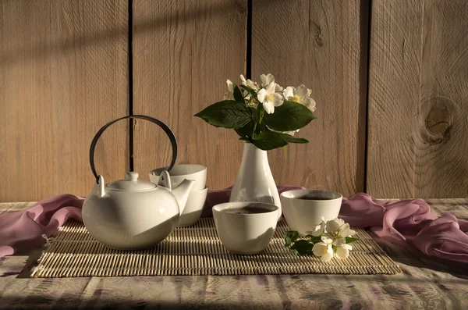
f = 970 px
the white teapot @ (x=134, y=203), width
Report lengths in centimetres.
roughly 15.8 centimetres
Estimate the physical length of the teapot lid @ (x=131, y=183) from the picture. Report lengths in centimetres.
Estimated 6.1 centimetres.
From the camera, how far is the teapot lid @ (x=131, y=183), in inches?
49.4 inches or so.
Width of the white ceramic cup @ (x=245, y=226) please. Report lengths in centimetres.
It measures about 7.6 centimetres.
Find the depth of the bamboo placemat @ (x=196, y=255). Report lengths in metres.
Depth: 1.246 metres.
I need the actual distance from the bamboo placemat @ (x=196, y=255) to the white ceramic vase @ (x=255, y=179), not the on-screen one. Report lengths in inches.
roughly 6.4 inches
